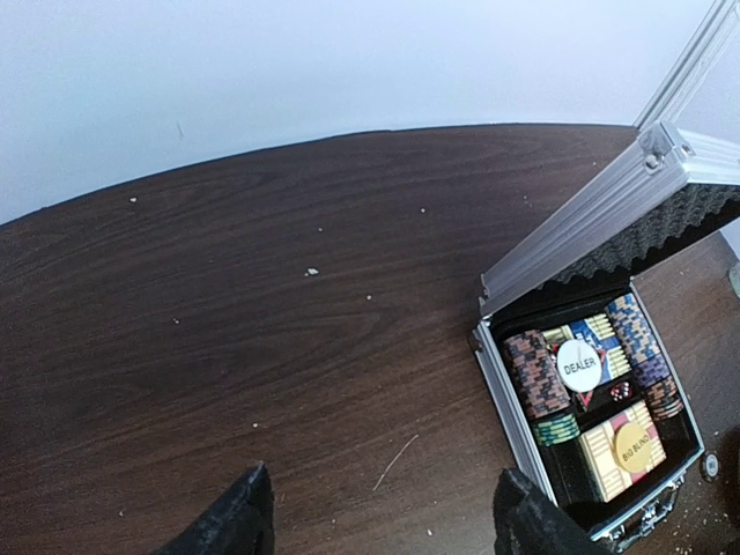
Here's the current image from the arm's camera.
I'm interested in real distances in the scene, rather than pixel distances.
What distance is there between pixel 589,21 and pixel 369,328? Roughly is fine. -> 0.52 m
Of the two, pixel 369,328 and pixel 187,474, which is closest to the camera? -> pixel 187,474
Is the camera closer to pixel 273,68 than to pixel 636,232? Return a boolean. -> false
Looking at this photo, what's the depth of pixel 589,21? Roughly is fine. -> 0.41 m
